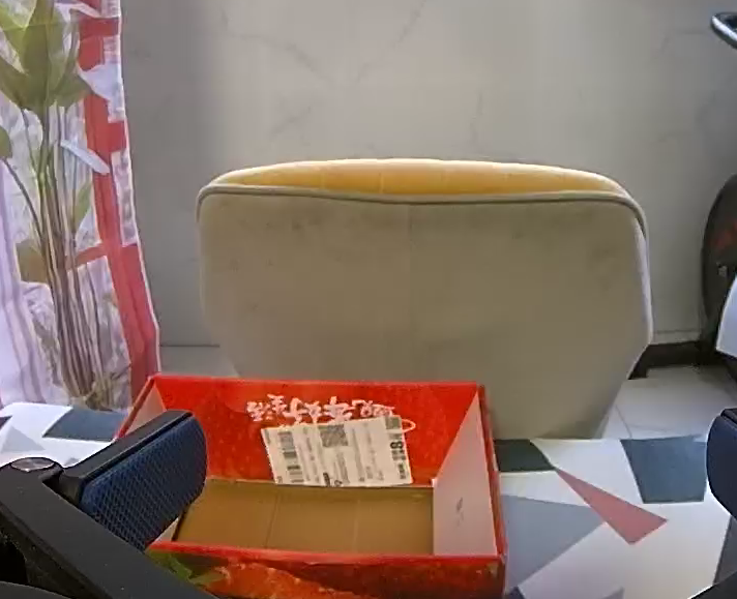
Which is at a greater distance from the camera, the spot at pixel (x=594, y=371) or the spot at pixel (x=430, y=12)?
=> The spot at pixel (x=430, y=12)
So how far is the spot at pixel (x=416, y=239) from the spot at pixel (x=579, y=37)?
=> 135.8 cm
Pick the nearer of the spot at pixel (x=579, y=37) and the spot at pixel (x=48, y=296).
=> The spot at pixel (x=48, y=296)
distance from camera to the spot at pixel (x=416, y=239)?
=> 66.4 cm
